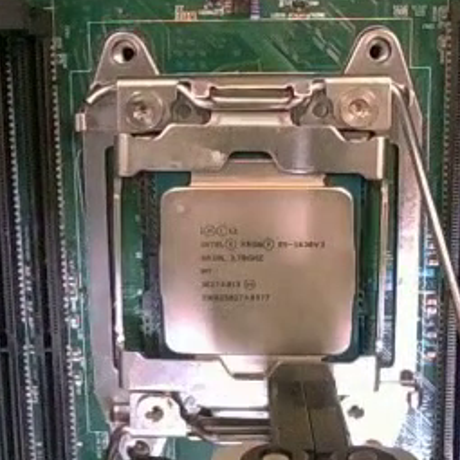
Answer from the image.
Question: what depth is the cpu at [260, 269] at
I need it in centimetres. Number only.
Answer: 15.8

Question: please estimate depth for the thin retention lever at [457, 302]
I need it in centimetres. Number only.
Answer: 16.4

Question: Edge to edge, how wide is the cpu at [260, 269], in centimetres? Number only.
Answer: 4.4

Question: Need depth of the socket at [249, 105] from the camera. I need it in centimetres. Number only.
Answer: 15.4

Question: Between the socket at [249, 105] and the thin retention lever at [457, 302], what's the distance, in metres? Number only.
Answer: 0.066

